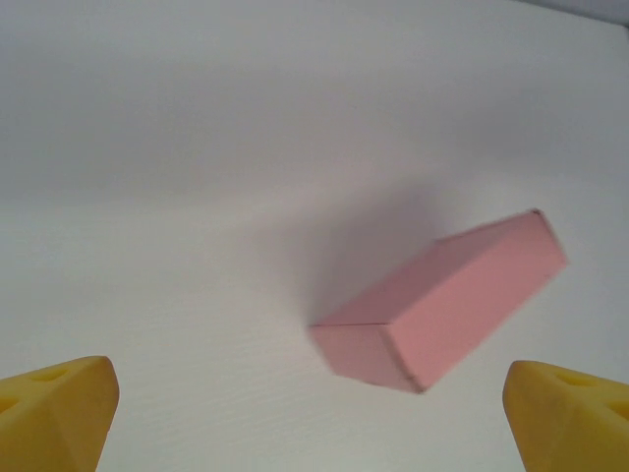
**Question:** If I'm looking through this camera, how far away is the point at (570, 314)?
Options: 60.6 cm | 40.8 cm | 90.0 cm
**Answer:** 40.8 cm

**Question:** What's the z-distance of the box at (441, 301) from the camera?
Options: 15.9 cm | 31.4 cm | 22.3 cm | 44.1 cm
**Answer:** 22.3 cm

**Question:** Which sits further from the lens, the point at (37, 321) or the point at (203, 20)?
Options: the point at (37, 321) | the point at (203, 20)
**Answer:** the point at (203, 20)

